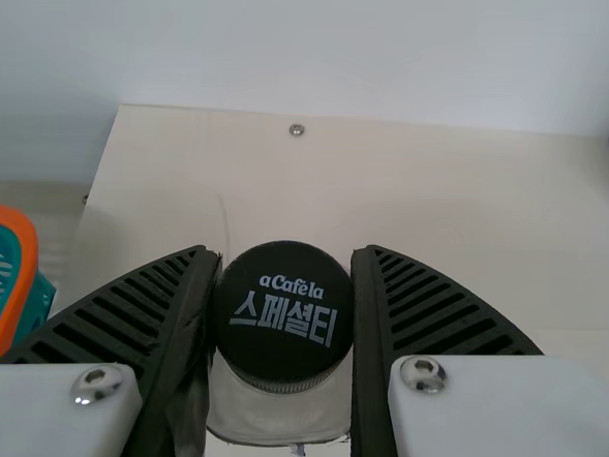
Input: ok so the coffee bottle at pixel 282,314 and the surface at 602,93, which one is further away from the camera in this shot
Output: The surface at 602,93
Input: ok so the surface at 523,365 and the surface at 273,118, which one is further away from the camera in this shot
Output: The surface at 273,118
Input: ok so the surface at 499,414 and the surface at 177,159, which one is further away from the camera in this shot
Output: The surface at 177,159
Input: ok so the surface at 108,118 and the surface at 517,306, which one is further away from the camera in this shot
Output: The surface at 108,118
